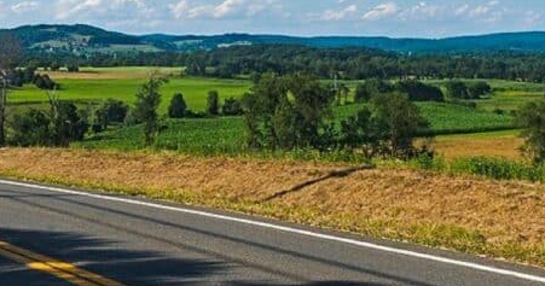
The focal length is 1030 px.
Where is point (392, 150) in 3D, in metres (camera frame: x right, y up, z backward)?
(9.06, -0.55, -77.20)

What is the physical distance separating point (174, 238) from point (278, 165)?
7.35m

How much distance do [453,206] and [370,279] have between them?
16.8ft

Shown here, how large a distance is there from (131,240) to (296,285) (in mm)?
3516

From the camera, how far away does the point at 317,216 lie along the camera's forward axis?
44.7ft

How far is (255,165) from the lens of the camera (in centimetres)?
1930

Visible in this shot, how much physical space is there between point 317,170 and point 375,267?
845 centimetres

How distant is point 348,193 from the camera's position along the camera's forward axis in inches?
616

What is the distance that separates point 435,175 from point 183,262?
6689mm

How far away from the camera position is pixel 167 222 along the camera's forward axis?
43.6ft

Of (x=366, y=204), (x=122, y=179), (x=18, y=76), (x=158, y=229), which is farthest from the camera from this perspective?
(x=18, y=76)

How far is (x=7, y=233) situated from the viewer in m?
12.5

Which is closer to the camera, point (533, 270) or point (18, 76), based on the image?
point (533, 270)

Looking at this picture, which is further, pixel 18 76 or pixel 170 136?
pixel 170 136

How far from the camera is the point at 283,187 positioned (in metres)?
17.1

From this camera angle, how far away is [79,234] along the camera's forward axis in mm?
12229

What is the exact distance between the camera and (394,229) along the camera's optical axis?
12.0 metres

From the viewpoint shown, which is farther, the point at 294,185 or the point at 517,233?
the point at 294,185

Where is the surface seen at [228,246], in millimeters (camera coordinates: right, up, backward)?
(-452, -1090, -10803)

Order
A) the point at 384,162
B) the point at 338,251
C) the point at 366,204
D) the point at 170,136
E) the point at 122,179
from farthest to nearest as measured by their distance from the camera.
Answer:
1. the point at 170,136
2. the point at 122,179
3. the point at 384,162
4. the point at 366,204
5. the point at 338,251

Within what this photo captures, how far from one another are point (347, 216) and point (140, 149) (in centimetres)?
1224

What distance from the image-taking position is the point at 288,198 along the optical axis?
16.2 m

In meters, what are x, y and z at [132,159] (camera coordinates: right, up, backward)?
(-3.13, -0.38, -23.24)
